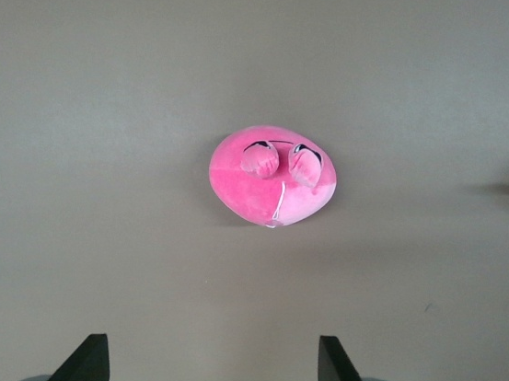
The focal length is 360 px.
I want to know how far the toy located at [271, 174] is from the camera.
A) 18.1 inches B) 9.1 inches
A)
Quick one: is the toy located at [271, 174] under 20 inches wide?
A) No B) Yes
B)
